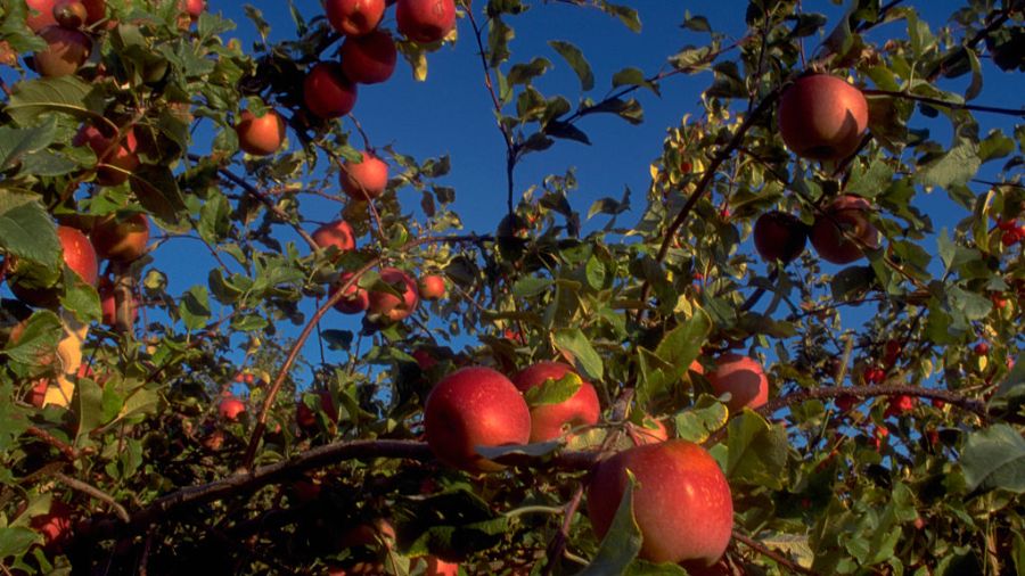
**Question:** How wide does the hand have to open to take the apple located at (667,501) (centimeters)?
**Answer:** Close to 7.8 cm.

